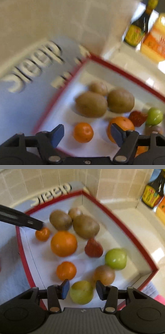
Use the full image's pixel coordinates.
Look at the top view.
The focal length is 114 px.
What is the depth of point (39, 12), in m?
0.223
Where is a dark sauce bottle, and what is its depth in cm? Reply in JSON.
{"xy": [138, 27], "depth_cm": 37.3}
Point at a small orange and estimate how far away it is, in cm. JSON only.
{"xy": [83, 132], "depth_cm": 18.7}
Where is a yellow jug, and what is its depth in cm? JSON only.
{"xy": [161, 38], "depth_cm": 35.5}
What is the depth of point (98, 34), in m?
0.255
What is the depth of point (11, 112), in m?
0.200
